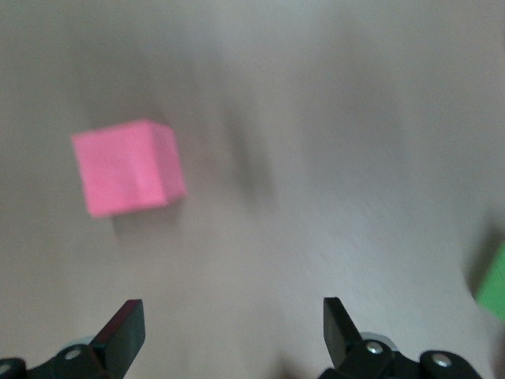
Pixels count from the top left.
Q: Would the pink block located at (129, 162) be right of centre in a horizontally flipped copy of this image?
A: yes
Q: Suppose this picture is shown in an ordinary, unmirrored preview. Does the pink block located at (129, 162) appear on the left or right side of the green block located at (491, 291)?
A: left
